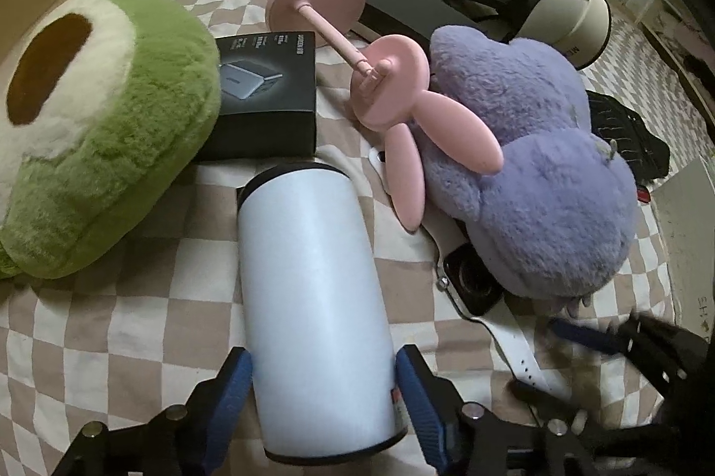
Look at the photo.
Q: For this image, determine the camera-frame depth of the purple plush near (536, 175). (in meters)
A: That's 0.110 m.
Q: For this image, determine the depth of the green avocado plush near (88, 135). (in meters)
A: That's 0.073 m.
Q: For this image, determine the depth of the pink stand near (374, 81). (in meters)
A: That's 0.164 m.
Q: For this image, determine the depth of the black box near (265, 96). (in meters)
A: That's 0.153 m.
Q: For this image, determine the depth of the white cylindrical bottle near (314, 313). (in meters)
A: That's 0.114 m.
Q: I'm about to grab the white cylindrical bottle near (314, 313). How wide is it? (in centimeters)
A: It measures about 6.2 cm.
